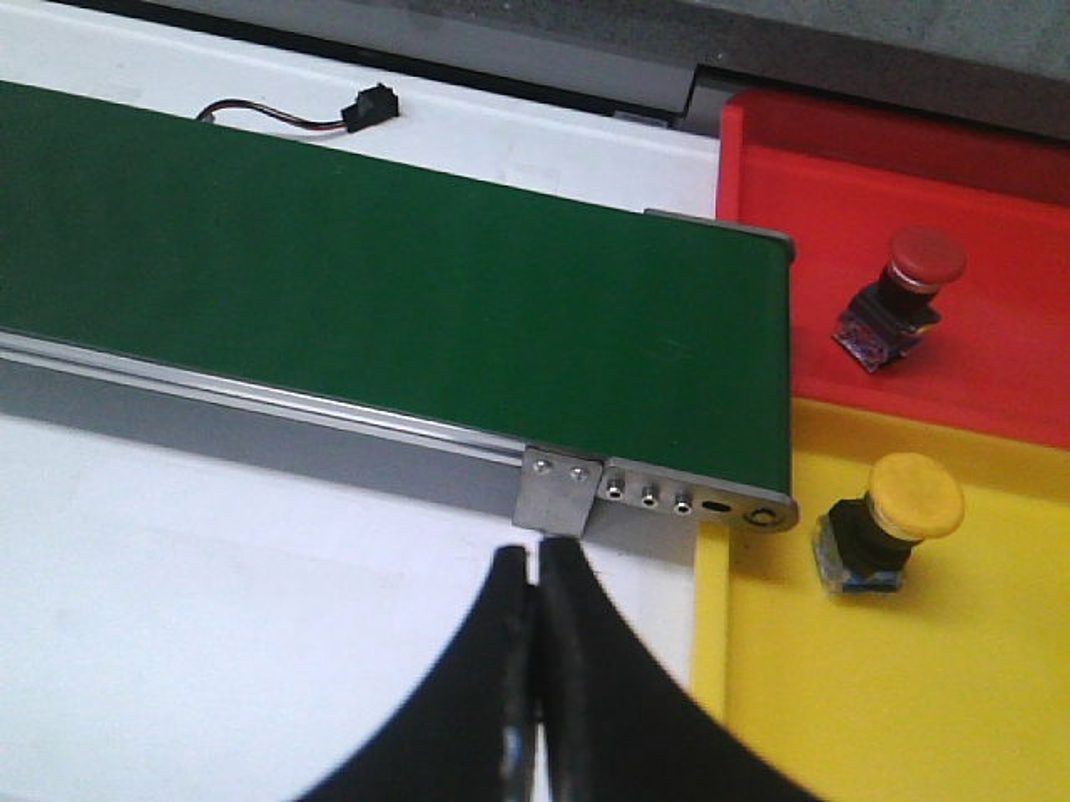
Query: For a person standing where the camera is and facing the same way, which hand, left or right, is farther from the yellow tray at x=923, y=692?
Result: Left.
Query: From the camera's view, can you rule out the small black connector at x=377, y=104 being to the left of the yellow button at x=915, y=497?
Result: No.
Query: For someone standing behind the camera and looking the same way, is the yellow button at x=915, y=497 to their left or right?
Result: Right.
